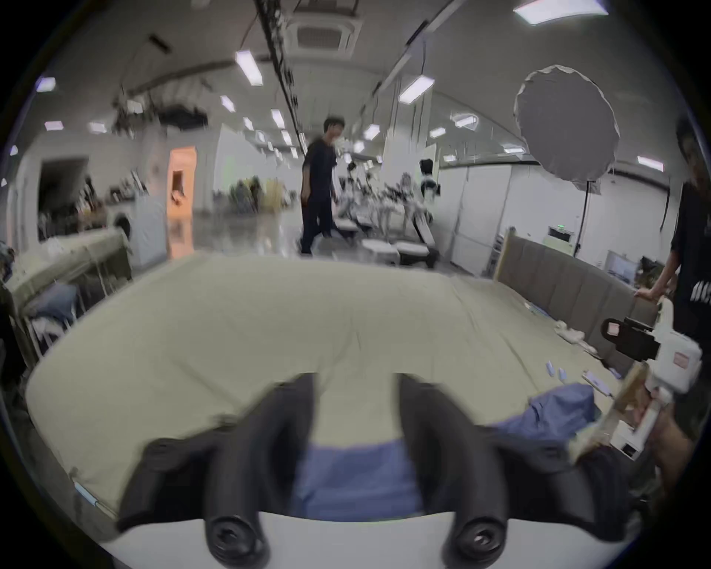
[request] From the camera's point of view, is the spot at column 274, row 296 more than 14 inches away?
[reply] Yes.
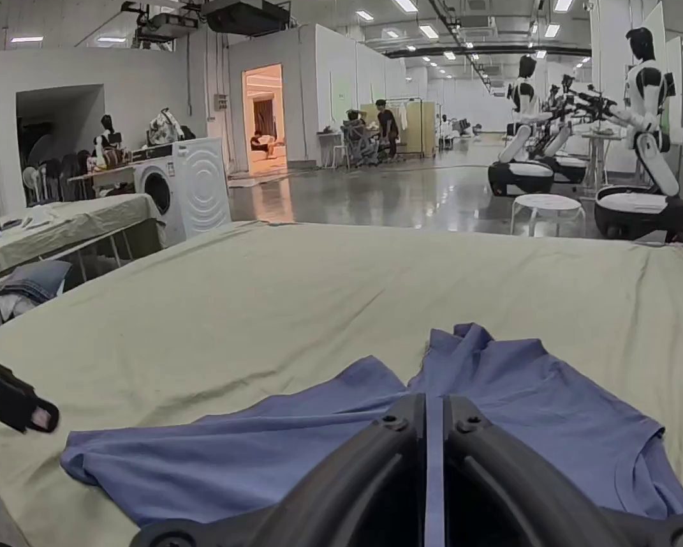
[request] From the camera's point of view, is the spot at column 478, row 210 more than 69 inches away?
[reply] Yes.
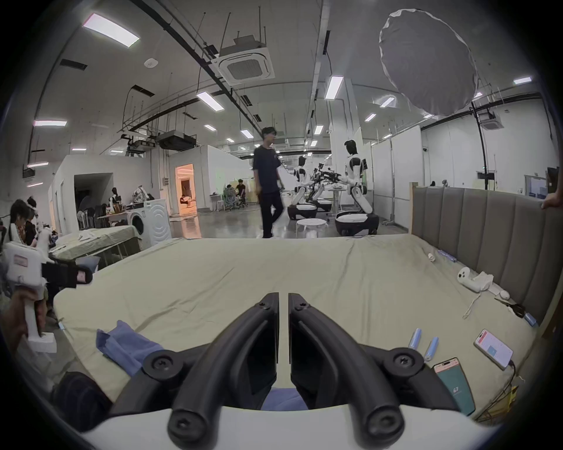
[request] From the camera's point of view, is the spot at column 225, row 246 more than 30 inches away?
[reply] Yes.
